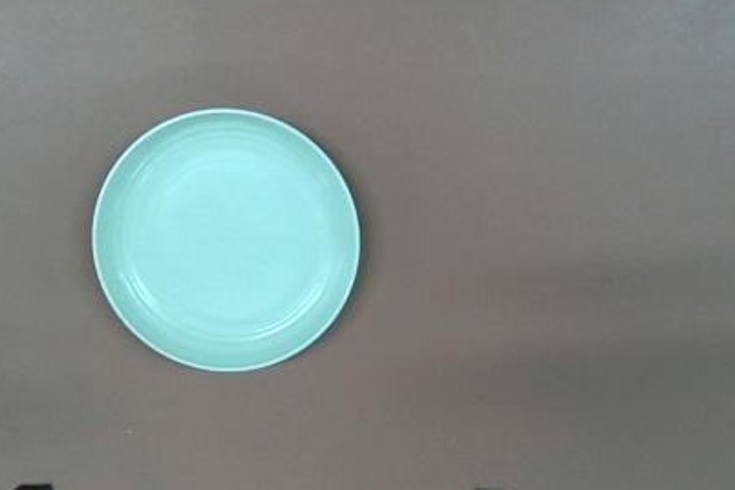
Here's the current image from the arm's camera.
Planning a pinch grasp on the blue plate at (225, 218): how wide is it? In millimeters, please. ~198 millimeters
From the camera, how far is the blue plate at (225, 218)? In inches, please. ~21.4 inches
